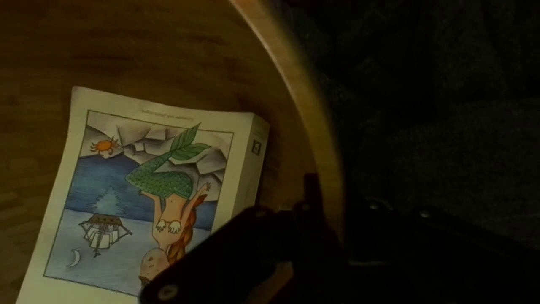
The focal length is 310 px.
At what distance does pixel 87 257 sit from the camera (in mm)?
223

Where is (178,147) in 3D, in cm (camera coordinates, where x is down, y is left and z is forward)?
(-0.5, 7.0, 23.0)

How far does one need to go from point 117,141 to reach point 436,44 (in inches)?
10.16

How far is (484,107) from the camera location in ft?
0.765

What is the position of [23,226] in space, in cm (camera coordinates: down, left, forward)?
(5.8, 19.8, 24.7)

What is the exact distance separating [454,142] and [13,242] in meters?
0.354

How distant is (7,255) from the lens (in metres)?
0.240

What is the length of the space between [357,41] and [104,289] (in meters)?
0.281

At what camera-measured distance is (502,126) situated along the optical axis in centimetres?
22.7

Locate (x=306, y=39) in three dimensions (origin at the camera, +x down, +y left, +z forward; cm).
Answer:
(-11.2, -3.4, 30.3)

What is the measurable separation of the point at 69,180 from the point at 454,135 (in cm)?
30.0

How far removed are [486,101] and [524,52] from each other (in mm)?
39

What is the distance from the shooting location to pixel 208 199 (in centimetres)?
21.9

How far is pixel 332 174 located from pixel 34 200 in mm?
252

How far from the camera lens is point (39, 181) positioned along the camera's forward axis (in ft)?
0.828

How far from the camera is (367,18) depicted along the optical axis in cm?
26.1

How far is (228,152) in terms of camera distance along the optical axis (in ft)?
0.727

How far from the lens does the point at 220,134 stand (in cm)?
22.6
